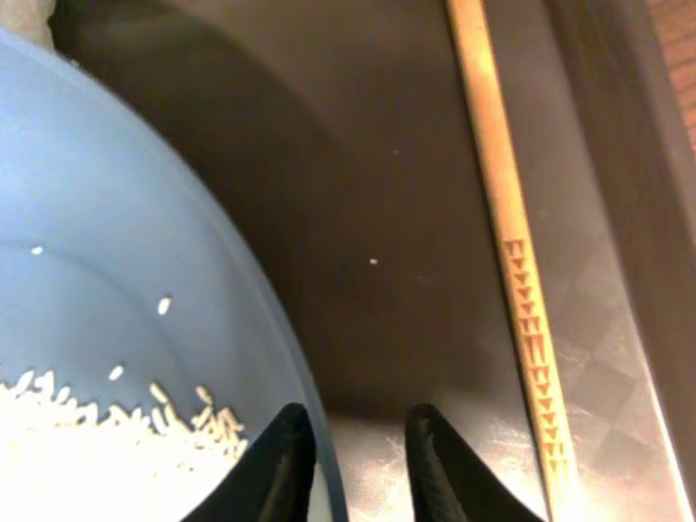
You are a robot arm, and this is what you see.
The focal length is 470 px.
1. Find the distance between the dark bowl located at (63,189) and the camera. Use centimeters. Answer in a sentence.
The camera is separated from the dark bowl located at (63,189) by 10.8 cm.
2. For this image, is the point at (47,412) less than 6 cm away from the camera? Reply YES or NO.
NO
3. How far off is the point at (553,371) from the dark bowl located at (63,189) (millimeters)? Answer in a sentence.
Measured point to point, the dark bowl located at (63,189) and the point at (553,371) are 120 mm apart.
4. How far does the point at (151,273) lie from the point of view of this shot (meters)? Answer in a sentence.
In camera coordinates, the point at (151,273) has a depth of 0.109 m.
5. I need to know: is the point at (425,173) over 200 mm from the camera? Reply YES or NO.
NO
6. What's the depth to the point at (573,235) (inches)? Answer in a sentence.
The camera sees the point at (573,235) at a depth of 4.2 in.
